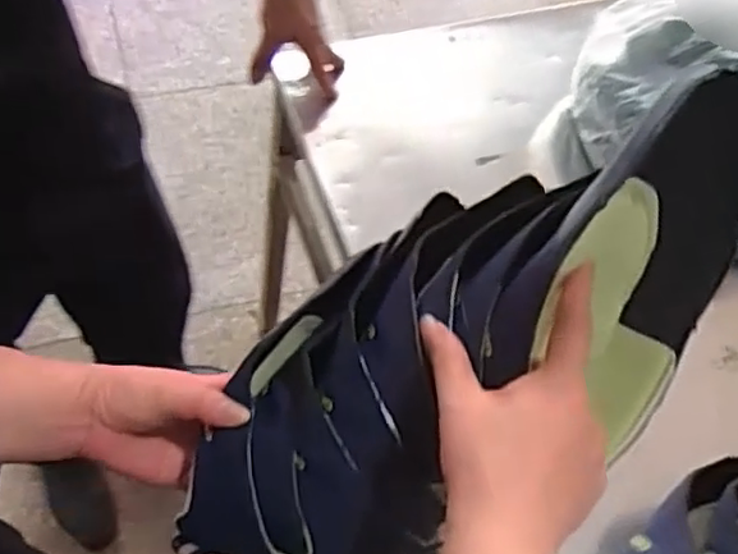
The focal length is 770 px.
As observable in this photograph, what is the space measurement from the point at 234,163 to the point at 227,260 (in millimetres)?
284

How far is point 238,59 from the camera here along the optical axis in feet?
6.342

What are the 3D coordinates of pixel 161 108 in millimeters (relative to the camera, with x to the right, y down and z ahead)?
(-518, -422, 1856)

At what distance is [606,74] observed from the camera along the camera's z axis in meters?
0.857

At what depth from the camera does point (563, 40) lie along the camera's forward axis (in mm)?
980

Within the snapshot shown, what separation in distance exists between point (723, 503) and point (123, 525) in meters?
1.012

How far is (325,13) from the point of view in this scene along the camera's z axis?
2.112m

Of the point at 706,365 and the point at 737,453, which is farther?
the point at 706,365

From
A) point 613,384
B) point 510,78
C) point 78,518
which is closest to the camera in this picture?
point 613,384

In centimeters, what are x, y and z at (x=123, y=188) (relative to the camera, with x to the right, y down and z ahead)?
(-23.6, -8.4, 71.4)

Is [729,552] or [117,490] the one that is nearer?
[729,552]

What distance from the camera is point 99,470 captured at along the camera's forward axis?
131.8 cm

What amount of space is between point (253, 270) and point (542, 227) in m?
1.234

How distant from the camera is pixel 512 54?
38.59 inches

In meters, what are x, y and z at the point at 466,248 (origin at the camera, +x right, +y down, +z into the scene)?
(0.058, -0.018, 0.475)

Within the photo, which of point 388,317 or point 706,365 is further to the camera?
point 706,365

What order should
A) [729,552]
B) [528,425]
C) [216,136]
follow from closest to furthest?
[528,425], [729,552], [216,136]

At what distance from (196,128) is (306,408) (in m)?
1.450

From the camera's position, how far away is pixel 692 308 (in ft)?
1.605

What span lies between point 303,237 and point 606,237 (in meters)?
0.601

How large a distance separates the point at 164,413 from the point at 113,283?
41.7 cm

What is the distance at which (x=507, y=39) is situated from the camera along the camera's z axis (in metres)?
0.980

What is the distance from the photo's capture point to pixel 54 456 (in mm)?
499
